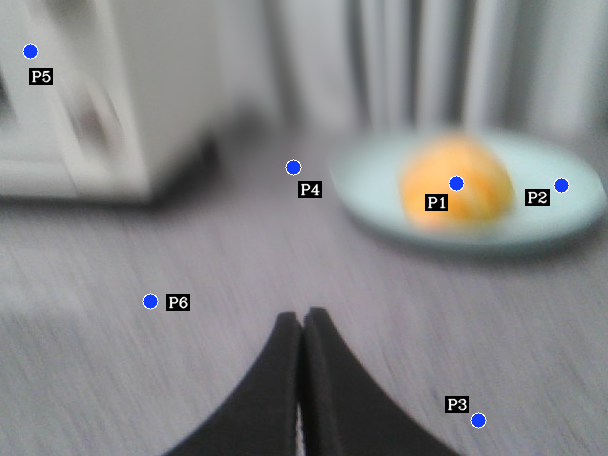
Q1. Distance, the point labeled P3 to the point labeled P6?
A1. 19.6 centimetres

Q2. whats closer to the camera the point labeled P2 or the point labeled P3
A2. The point labeled P3 is nearer the lens.

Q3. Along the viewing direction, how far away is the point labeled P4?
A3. Roughly 49.7 centimetres.

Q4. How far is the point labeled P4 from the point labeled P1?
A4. Approximately 20.9 centimetres.

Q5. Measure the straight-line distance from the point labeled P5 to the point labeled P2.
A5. Somewhere around 42.1 centimetres.

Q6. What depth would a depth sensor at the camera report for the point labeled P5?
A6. Maybe 33.3 centimetres.

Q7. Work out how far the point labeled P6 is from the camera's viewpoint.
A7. 29.3 centimetres, roughly.

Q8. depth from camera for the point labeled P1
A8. The point labeled P1 sits about 32.9 centimetres away.

